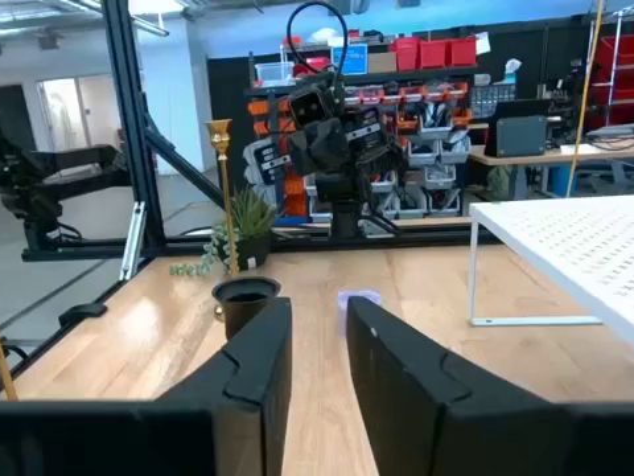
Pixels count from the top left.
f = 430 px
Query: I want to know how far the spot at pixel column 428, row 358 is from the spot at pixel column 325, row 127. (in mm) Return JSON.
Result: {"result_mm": 504}
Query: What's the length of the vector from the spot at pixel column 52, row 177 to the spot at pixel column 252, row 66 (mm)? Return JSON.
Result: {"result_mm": 2109}
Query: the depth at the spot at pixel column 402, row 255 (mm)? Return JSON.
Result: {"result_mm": 716}
